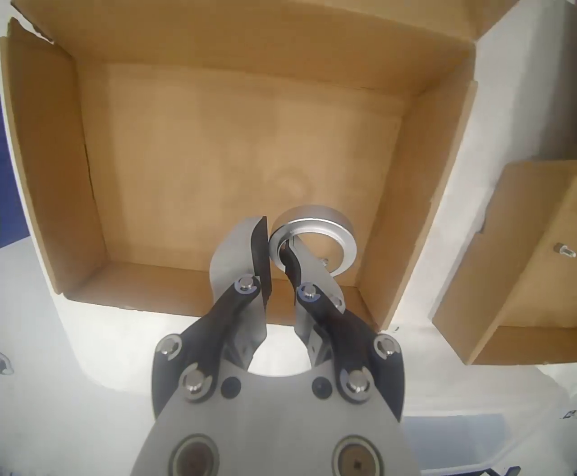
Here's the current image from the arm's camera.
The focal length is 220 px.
Q1. how far is the point at (299,199) from the point at (404,67) in real life
(A) 132mm
(B) 282mm
A1. A

Q2. Which is closer: the point at (404,67), the point at (198,15)?
(A) the point at (404,67)
(B) the point at (198,15)
A2. B

Q3. At what distance from the camera does the point at (174,257) appear?
(A) 82mm
(B) 118mm
(C) 244mm
(D) 170mm
A3. C

Q4. Checking: how far is the point at (299,199) from my camera right now?
(A) 219mm
(B) 134mm
(C) 82mm
A4. A

Q5. depth from camera for the point at (493,58)
(A) 80mm
(B) 361mm
(C) 170mm
A5. C

